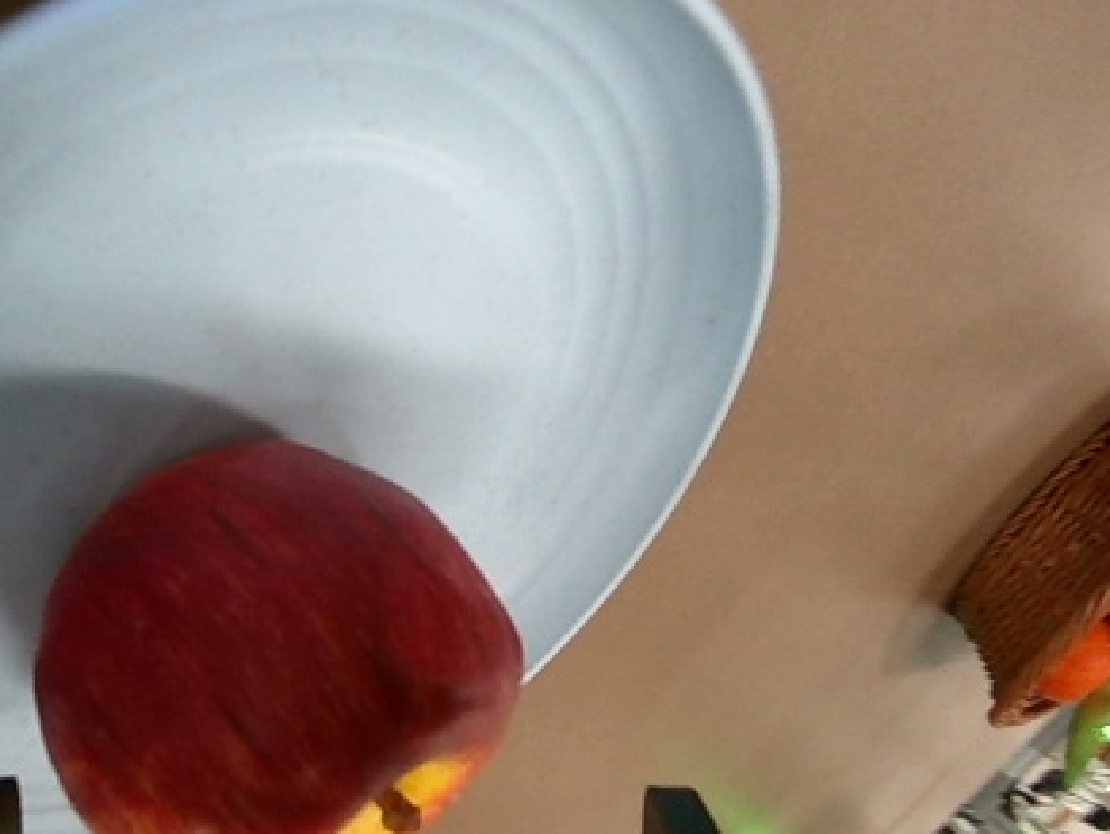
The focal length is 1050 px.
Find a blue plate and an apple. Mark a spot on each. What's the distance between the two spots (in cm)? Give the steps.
Blue plate: pixel (339, 144), depth: about 15.2 cm
Apple: pixel (272, 683), depth: about 13.6 cm
Difference across the image: about 7.5 cm
Depth difference = 15.2 - 13.6 = 1.6 cm
Straight-line distance = sqrt(difference across the image^2 + depth difference^2) = sqrt(7.5^2 + 1.6^2) = 7.7 cm
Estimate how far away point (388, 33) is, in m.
0.14
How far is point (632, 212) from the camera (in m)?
0.19
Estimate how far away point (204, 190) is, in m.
0.14
